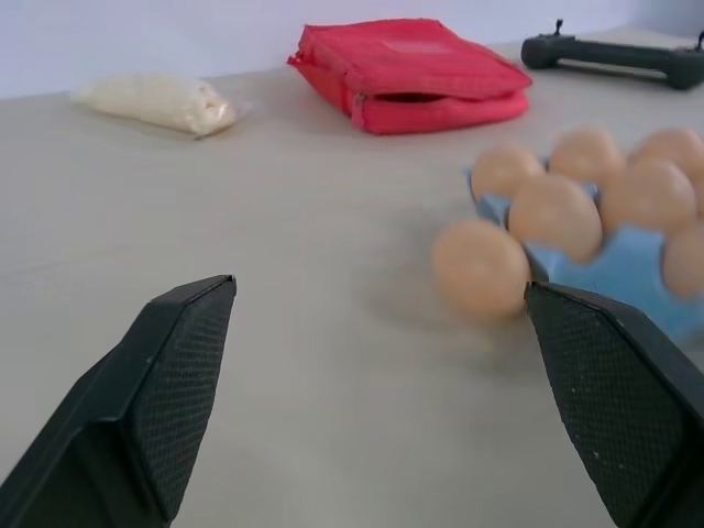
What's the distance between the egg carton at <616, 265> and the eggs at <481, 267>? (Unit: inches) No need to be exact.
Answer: 2 inches
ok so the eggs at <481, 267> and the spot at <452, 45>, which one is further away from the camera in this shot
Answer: the spot at <452, 45>
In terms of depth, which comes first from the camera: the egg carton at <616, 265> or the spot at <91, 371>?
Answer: the spot at <91, 371>
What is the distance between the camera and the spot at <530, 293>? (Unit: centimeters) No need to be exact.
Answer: 10 centimeters
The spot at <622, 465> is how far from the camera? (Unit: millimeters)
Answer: 67 millimeters
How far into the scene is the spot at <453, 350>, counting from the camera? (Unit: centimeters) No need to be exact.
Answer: 18 centimeters
